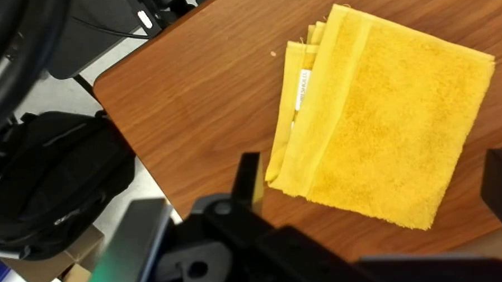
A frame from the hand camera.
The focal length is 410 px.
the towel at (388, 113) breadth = 18.4 cm
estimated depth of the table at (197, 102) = 43.2 cm
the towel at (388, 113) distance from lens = 39.5 cm
